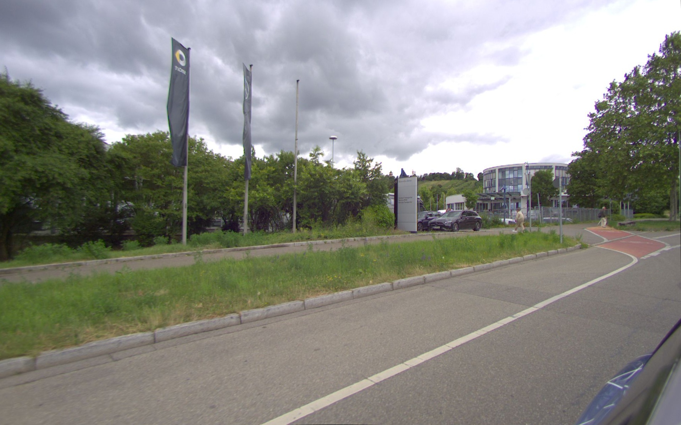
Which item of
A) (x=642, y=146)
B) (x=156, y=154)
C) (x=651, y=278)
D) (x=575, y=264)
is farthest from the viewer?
(x=642, y=146)

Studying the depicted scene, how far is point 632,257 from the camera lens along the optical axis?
37.7 ft

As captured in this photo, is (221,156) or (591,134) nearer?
(221,156)

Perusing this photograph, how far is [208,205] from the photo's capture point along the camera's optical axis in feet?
55.4

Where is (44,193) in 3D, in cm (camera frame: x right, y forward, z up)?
(-941, 1136, 47)

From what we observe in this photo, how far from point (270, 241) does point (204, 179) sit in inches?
235

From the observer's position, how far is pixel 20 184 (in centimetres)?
1058

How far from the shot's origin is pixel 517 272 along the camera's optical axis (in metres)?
8.65

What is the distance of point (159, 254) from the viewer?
34.5 ft

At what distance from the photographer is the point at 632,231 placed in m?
24.4

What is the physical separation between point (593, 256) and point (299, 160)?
13.4 m

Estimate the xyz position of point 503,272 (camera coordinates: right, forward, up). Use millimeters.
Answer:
(4072, 8533, -1500)

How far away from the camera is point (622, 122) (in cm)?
3572

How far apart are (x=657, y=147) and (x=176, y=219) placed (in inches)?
1502

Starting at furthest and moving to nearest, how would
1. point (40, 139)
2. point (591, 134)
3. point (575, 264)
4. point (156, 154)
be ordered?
point (591, 134), point (156, 154), point (40, 139), point (575, 264)

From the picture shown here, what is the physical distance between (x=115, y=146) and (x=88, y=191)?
209 inches

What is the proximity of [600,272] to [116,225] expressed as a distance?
2014 centimetres

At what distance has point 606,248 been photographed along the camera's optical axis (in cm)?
1445

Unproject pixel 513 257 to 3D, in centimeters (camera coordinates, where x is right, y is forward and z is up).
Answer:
(526, 1043, -139)

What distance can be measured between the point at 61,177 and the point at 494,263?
1326cm

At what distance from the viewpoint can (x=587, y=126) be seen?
1524 inches

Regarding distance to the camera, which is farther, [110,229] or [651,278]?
[110,229]

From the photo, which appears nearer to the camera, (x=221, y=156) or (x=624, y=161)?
(x=221, y=156)
